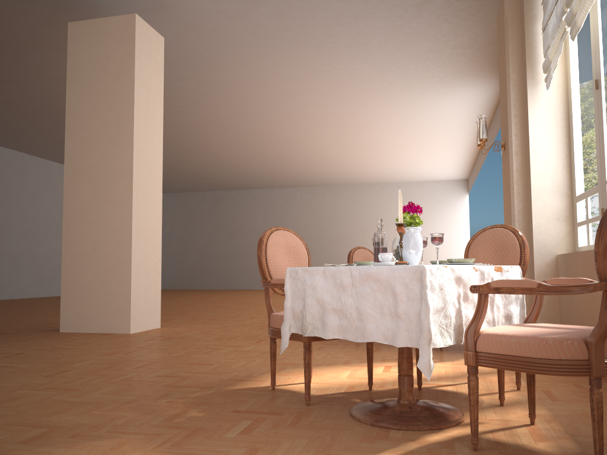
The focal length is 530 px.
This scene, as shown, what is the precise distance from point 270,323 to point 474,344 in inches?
48.4

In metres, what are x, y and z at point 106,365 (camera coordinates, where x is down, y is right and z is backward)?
(0.94, -1.41, -3.77)

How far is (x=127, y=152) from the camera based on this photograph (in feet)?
19.3

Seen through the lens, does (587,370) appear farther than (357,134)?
No

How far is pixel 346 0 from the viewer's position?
6.48m

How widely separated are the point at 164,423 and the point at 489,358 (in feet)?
4.57

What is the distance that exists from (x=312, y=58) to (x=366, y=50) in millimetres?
848

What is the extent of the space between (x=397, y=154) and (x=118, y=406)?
1335cm

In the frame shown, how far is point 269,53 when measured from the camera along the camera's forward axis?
8.02 m

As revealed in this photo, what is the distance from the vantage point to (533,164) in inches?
194

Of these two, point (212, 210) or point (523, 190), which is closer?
point (523, 190)

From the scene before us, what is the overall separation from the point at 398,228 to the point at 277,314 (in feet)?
3.06

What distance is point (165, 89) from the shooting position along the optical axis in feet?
31.5

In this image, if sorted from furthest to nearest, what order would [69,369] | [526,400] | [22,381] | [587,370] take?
[69,369], [22,381], [526,400], [587,370]

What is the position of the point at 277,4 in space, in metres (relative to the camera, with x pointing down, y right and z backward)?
(-2.87, -0.32, -6.57)

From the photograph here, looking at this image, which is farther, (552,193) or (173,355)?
(552,193)

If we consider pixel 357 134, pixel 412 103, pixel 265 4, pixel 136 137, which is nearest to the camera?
pixel 136 137

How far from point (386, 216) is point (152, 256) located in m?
14.4

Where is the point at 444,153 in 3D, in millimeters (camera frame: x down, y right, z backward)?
(-2288, 4004, -14888)

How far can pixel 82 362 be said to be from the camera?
3873 mm

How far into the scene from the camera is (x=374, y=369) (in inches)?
138

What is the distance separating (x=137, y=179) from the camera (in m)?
5.95

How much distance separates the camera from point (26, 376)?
133 inches
